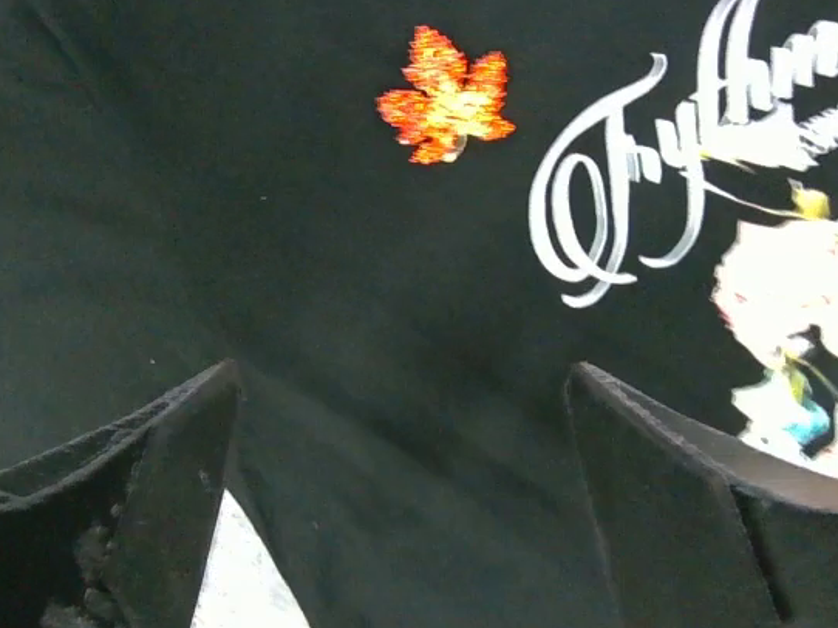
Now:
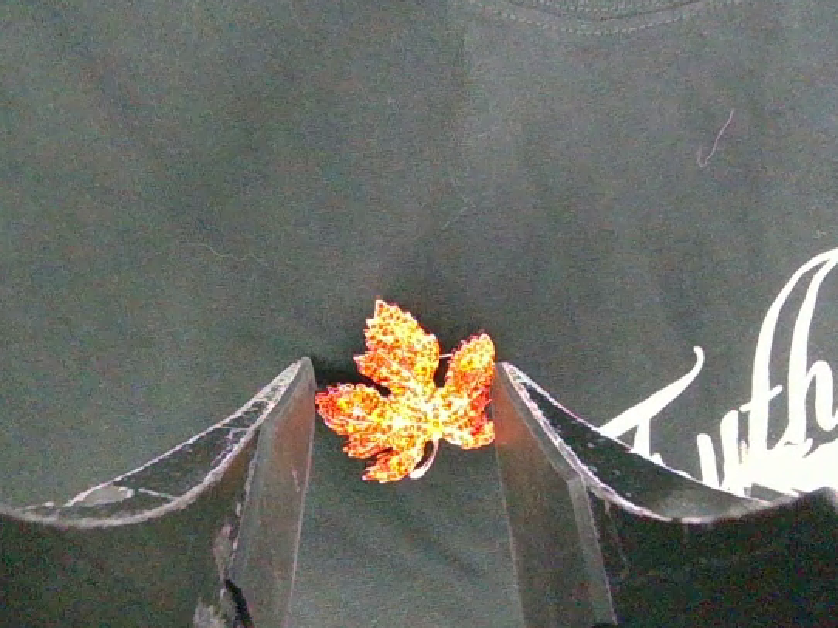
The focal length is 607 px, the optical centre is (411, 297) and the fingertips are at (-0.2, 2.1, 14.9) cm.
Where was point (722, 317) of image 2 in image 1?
[671, 30]
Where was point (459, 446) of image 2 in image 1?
[482, 138]
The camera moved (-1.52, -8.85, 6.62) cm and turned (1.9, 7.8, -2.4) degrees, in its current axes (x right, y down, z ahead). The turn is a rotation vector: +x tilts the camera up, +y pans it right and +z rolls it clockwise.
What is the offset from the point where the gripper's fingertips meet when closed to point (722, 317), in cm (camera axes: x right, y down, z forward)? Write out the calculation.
Match in image 1: (671, 30)
Lens distortion: small
Corrected for the turn = (671, 30) rotated by (-1.9, -7.8, 2.4) degrees = (585, 74)
Parallax in y = 74 - 317 = -243 px
Pixels from centre = 74 - 297 = -223 px
Depth = (focal length × move down - pixels from centre × move ahead) / parallax = (607 × (-8.85) - (-223) × 6.62) / (-243) = (-5371.95 - (-1476.26)) / (-243) = -3895.69 / (-243) = 16.0 cm
Right of the camera = (x - centre x) × depth / focal length = (722 - 411) × 16.0 / 607 = 8.2 cm
Down from the camera = (y - centre y) × depth / focal length = (317 - 297) × 16.0 / 607 = 0.5 cm
From the fingertips = (right, down, depth) - fingertips = (8.2, 0.5, 16.0) - (-0.2, 2.1, 14.9) = (8.4, -1.6, 1.1) cm
Would the fingertips close on that exact spot? no
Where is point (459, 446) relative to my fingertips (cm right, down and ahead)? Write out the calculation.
Match in image 1: (482, 138)
Lens distortion: small
Corrected for the turn = (482, 138) rotated by (-1.9, -7.8, 2.4) degrees = (405, 162)
Parallax in y = 162 - 446 = -284 px
Pixels from centre = 162 - 297 = -135 px
Depth = (focal length × move down - pixels from centre × move ahead) / parallax = (607 × (-8.85) - (-135) × 6.62) / (-284) = (-5371.95 - (-893.7)) / (-284) = -4478.25 / (-284) = 15.8 cm
Right of the camera = (x - centre x) × depth / focal length = (459 - 411) × 15.8 / 607 = 1.2 cm
Down from the camera = (y - centre y) × depth / focal length = (446 - 297) × 15.8 / 607 = 3.9 cm
From the fingertips = (right, down, depth) - fingertips = (1.2, 3.9, 15.8) - (-0.2, 2.1, 14.9) = (1.4, 1.8, 0.9) cm
Would the fingertips close on that exact spot? no
